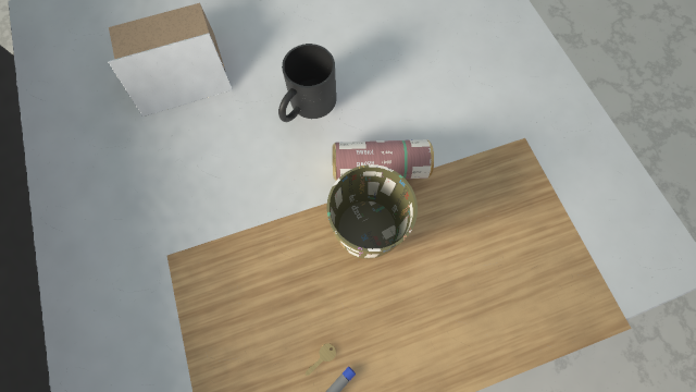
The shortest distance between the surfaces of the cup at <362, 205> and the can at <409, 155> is 1.8 centimetres.
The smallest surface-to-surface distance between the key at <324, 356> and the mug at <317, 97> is 29.9 centimetres.
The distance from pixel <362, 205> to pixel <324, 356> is 19.8 centimetres.
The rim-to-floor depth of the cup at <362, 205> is 10.2 centimetres.
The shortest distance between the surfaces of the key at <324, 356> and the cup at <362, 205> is 11.1 centimetres.
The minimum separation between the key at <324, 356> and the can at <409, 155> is 20.8 centimetres.
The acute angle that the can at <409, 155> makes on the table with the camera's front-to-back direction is 87 degrees.
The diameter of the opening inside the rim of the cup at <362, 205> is 9.3 centimetres.
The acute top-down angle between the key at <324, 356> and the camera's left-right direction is 52 degrees.
